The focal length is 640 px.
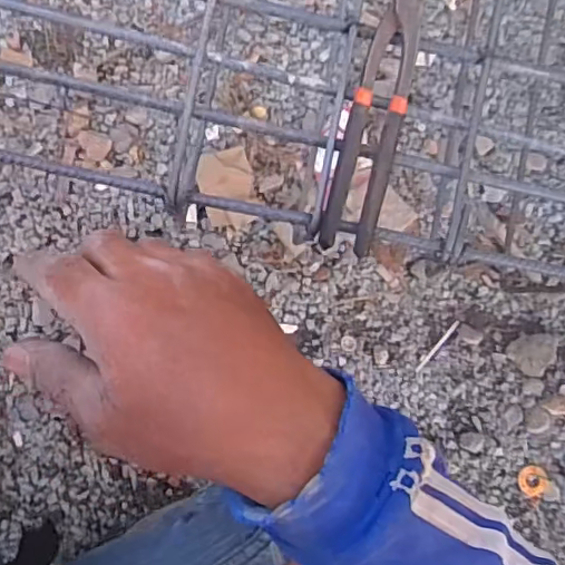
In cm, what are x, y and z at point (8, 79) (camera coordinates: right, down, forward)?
(-29.3, -21.7, 68.8)

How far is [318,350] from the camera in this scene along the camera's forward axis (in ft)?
2.310

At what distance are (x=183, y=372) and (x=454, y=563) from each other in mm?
134

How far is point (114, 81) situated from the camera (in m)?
0.695

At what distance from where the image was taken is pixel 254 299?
10.53 inches

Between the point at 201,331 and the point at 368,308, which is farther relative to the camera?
the point at 368,308

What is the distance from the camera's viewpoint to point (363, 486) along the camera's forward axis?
23.5 centimetres

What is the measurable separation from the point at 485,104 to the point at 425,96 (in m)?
0.069

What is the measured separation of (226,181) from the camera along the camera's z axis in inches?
26.92

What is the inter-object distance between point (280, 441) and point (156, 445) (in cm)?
4.6

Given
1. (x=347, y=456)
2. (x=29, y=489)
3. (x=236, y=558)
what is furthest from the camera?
(x=29, y=489)

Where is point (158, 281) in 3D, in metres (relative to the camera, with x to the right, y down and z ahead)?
(-0.047, 0.000, 0.245)

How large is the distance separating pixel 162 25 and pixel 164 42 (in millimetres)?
229

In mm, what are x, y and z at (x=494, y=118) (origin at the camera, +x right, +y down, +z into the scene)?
(236, -182, 710)

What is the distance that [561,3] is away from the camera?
0.716 meters

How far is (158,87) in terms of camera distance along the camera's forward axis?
2.280 ft

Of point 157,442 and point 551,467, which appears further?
point 551,467

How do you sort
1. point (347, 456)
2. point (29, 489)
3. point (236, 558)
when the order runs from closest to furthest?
point (347, 456)
point (236, 558)
point (29, 489)

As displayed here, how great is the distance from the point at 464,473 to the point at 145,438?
1.841ft

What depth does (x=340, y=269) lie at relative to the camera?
2.312 ft

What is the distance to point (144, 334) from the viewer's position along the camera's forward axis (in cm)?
23.1

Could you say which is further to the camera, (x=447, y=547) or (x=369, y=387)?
(x=369, y=387)

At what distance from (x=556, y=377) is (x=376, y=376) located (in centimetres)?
20.8
